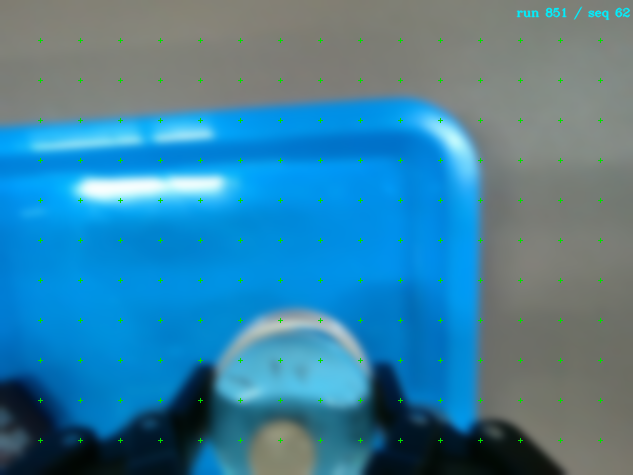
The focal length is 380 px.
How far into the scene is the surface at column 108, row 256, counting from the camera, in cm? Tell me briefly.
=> 22.5 cm, roughly.
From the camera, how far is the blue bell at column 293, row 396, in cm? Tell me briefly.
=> Roughly 11.6 cm from the viewpoint.
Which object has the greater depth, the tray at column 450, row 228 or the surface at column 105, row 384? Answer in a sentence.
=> That's the surface at column 105, row 384.
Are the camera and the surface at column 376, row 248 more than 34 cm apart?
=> nope
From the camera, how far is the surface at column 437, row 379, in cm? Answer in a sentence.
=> I'd say 19.3 cm.
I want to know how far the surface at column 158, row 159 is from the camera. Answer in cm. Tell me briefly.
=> 20.3 cm, roughly.
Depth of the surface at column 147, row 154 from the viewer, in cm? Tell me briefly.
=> Somewhere near 19.6 cm.
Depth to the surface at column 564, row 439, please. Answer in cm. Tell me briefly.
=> About 21.4 cm.
